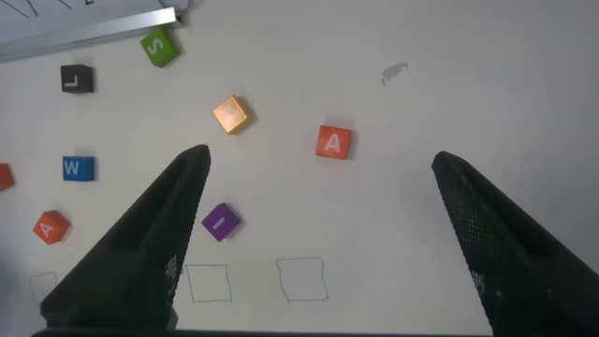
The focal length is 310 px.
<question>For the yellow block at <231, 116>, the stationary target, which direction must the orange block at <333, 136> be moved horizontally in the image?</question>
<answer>left</answer>
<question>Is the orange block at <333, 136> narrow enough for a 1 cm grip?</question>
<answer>no</answer>
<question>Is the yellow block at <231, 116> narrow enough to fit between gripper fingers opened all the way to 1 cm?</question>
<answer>no</answer>
